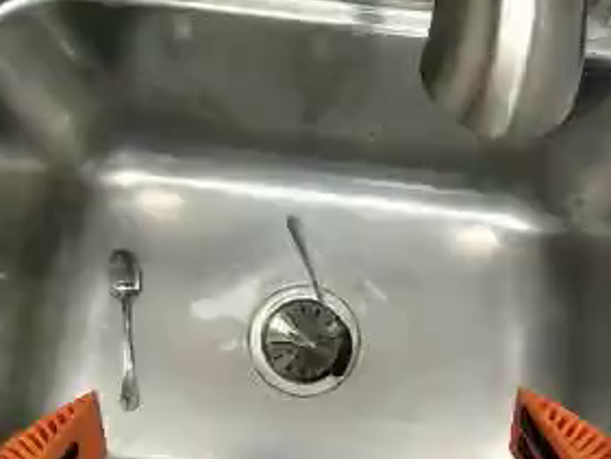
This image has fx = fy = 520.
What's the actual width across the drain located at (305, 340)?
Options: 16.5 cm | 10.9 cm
10.9 cm
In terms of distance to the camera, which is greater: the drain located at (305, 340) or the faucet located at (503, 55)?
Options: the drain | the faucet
the drain
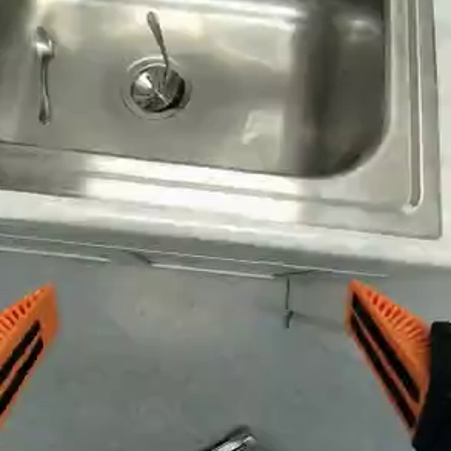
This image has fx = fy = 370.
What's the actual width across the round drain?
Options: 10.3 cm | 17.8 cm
10.3 cm
